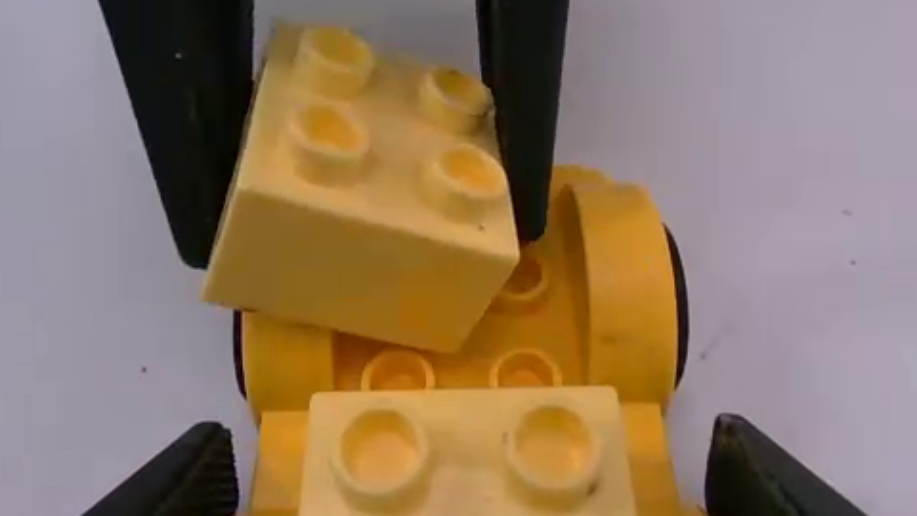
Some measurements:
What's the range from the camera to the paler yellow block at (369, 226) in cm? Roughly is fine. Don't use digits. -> Eight centimetres
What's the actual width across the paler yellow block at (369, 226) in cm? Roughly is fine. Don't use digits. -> Three centimetres
